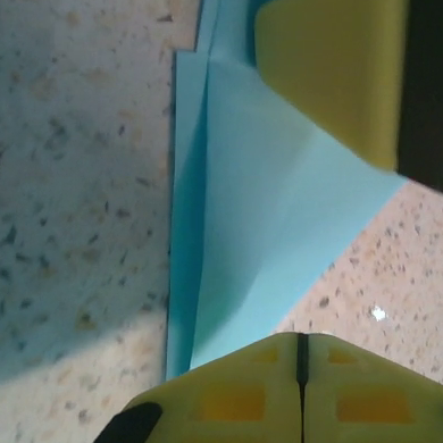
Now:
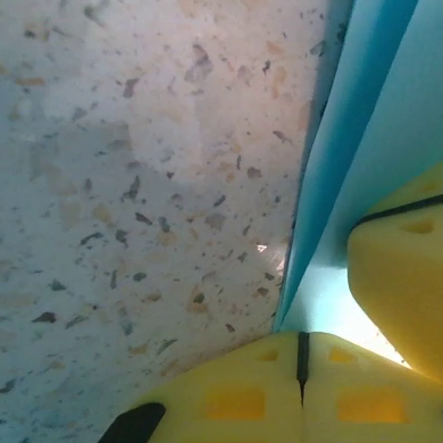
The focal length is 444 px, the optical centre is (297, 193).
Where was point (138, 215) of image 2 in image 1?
[17, 257]
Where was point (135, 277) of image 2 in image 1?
[22, 304]
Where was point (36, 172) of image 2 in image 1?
out of view
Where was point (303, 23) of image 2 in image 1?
[153, 90]
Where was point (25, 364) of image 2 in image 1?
out of view
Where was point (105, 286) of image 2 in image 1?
out of view
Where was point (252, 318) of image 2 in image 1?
[140, 331]
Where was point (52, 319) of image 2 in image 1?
out of view
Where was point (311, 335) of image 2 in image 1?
on the gripper
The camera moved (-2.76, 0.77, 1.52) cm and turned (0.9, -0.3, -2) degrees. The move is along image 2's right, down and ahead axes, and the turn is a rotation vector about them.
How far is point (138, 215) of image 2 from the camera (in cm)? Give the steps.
In image 1: (17, 257)
Lens distortion: small
Without the rotation = (17, 257) rotated by (-0.9, 0.3, 2) degrees = (17, 254)
Parallax in x = 17 − 138 = -121 px
Pixels from centre = 17 − 297 = -280 px
Depth = (focal length × move right − pixels from centre × move ahead) ÷ parallax = (444 × (-2.76) − (-280) × 1.52) ÷ (-121) = (-1225.44 − (-425.6)) ÷ (-121) = -799.84 ÷ (-121) = 6.6 cm
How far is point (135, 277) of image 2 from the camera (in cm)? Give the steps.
In image 1: (22, 304)
Lens distortion: small
Without the rotation = (22, 304) rotated by (-0.9, 0.3, 2) degrees = (20, 301)
Parallax in x = 20 − 135 = -115 px
Pixels from centre = 20 − 297 = -277 px
Depth = (focal length × move right − pixels from centre × move ahead) ÷ parallax = (444 × (-2.76) − (-277) × 1.52) ÷ (-115) = (-1225.44 − (-421.04)) ÷ (-115) = -804.4 ÷ (-115) = 7.0 cm
